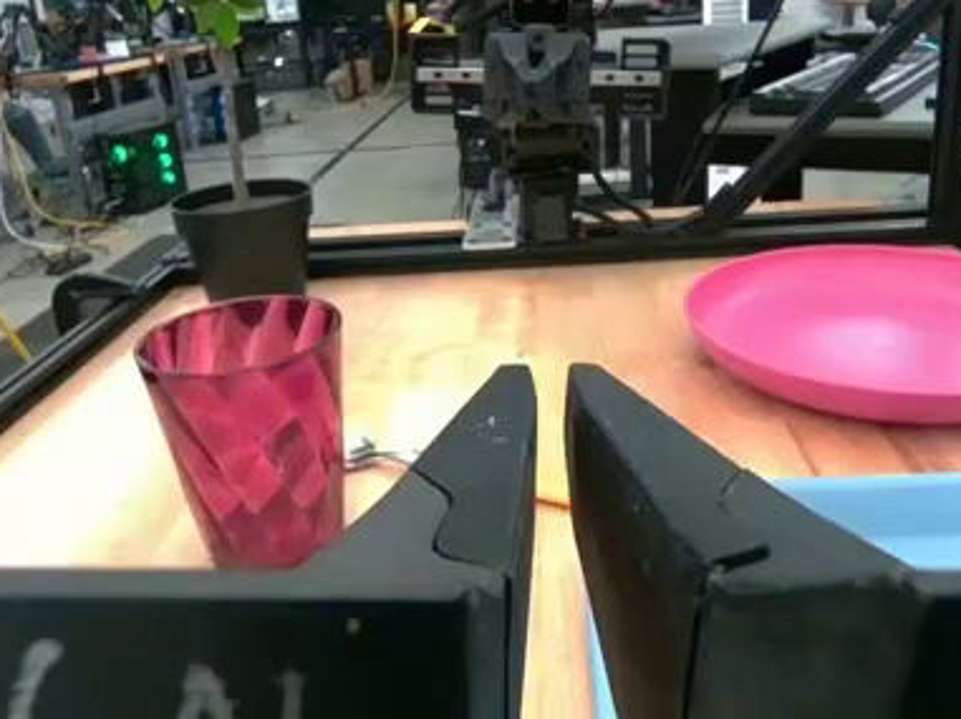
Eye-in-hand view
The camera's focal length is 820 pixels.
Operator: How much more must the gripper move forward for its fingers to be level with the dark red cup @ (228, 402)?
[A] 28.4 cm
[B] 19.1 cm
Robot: [B]
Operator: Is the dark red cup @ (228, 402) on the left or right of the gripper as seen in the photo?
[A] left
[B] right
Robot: [A]
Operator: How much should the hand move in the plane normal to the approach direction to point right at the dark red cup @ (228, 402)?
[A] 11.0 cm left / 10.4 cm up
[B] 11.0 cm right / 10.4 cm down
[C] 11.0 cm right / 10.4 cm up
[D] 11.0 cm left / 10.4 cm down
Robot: [D]
